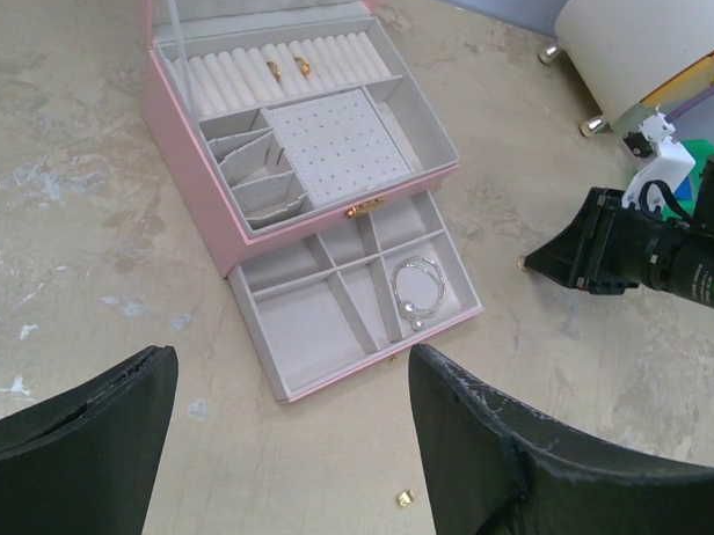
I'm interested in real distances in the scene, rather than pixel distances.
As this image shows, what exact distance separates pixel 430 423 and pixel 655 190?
454 millimetres

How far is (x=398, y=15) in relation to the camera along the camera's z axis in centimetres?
63.5

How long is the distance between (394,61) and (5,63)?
0.339 m

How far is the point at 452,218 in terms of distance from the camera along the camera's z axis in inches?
21.87

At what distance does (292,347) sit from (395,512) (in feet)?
0.527

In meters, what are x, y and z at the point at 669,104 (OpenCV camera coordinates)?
(0.405, -0.212, 0.680)

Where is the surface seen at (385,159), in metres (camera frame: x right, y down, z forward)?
(0.024, -0.094, 0.438)

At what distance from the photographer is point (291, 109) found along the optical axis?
0.410m

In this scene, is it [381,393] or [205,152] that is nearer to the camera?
[205,152]

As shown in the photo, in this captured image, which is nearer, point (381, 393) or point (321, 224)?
point (321, 224)

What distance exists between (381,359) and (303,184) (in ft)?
0.576

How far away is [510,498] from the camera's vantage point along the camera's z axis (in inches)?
2.95

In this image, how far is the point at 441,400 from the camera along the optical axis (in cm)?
11.3

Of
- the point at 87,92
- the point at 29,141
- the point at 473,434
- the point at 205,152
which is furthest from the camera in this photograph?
the point at 87,92

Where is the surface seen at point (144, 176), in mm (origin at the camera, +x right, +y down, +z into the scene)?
(-180, -77, 407)

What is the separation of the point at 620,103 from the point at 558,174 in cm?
11.4

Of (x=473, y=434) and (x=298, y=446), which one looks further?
(x=298, y=446)

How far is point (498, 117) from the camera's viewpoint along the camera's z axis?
65.4 cm

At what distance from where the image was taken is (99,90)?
0.414 metres

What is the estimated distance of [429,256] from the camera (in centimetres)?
51.1

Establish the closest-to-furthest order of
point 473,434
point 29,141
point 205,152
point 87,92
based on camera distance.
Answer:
1. point 473,434
2. point 205,152
3. point 29,141
4. point 87,92

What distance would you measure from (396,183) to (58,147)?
0.278 meters

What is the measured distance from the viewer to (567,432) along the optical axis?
0.086 m
